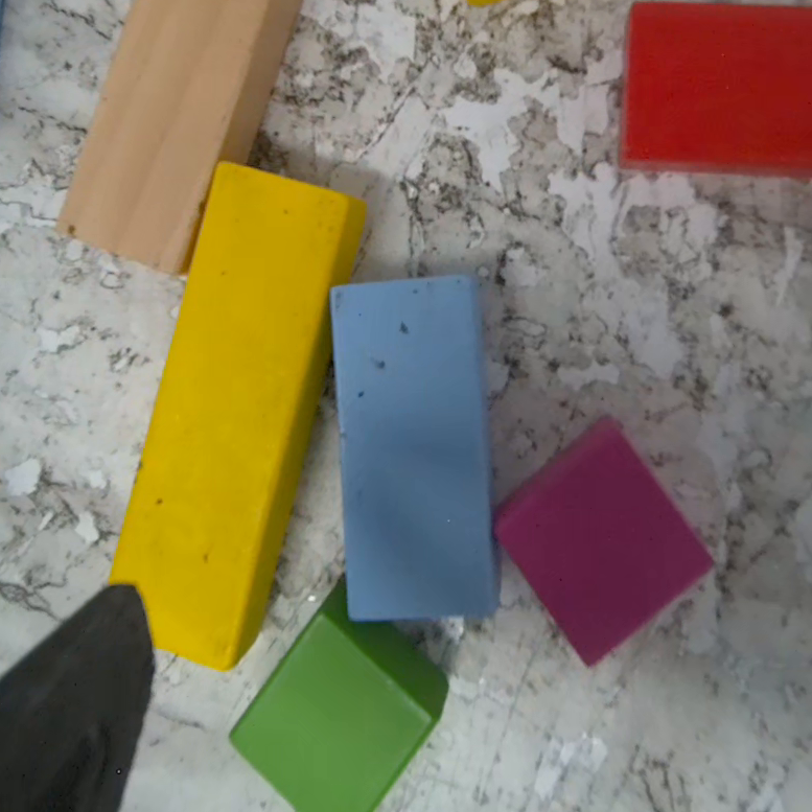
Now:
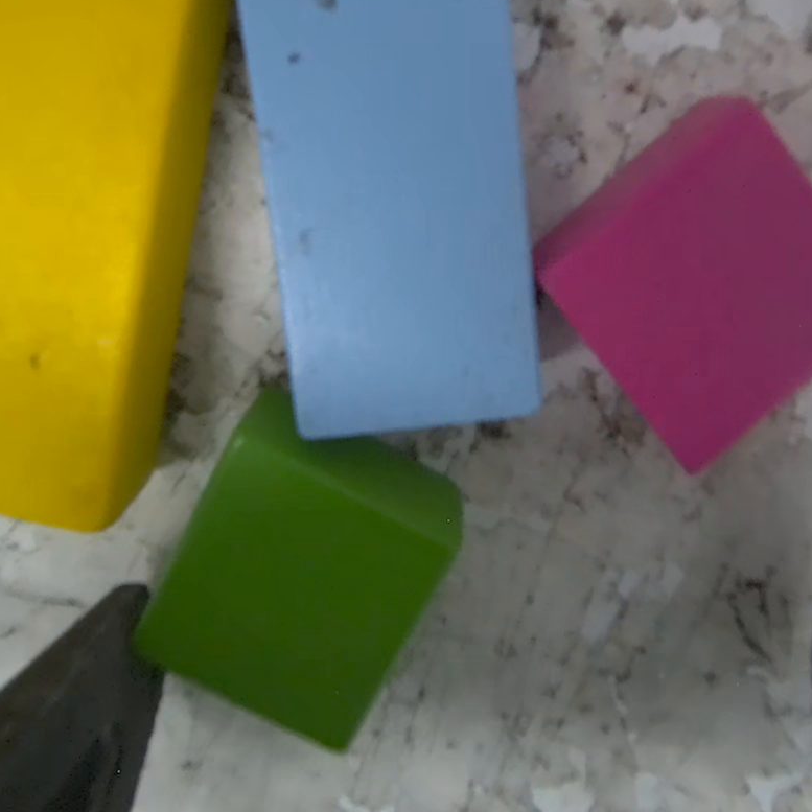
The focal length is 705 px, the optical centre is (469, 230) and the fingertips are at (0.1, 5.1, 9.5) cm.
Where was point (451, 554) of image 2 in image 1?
[437, 713]
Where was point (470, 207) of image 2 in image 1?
[453, 482]
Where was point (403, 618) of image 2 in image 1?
[401, 756]
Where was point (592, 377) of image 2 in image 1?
[532, 594]
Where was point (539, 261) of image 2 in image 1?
[496, 516]
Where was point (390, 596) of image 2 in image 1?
[394, 733]
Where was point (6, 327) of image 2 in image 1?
[193, 536]
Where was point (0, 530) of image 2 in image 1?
[162, 665]
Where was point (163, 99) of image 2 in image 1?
[290, 412]
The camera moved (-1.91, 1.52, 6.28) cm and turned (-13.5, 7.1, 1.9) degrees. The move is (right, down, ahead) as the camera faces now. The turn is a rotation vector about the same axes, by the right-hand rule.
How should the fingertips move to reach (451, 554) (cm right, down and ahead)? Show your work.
Same point in image 1: (437, 713)
Lens distortion: small
Without the rotation = (437, 713) rotated by (13.5, -7.1, -1.9) degrees = (369, 505)
Shift in x = 369 - 451 = -82 px
Pixels from centre = 369 - 469 = -100 px
Depth = (focal length × move right - pixels from centre × move ahead) / shift = (705 × (-1.91) - (-100) × 6.28) / (-82) = (-1346.55 - (-628)) / (-82) = -718.55 / (-82) = 8.8 cm
Right of the camera ≈ -0.2 cm
Down from the camera ≈ 3.8 cm
Offset = (right, down, depth) - fingertips = (-0.2, 3.8, 8.8) - (0.1, 5.1, 9.5) = (-0.3, -1.3, -0.7) cm
Between the fingers? maybe
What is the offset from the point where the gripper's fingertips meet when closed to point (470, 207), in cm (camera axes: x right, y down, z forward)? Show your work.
Same point in image 1: (453, 482)
Lens distortion: small, but non-square pixels can throw off triangulation
Estimated depth ≈ 7.8 cm
Right of the camera = (x - centre x) × depth / focal length = (470 - 469) × 7.8 / 705 = 0.0 cm
Down from the camera = (y - centre y) × depth / focal length = (207 - 230) × 7.8 / 705 = -0.3 cm
Offset = (right, down, depth) - fingertips = (0.0, -0.3, 7.8) - (0.1, 5.1, 9.5) = (-0.1, -5.4, -1.7) cm
Between the fingers? no
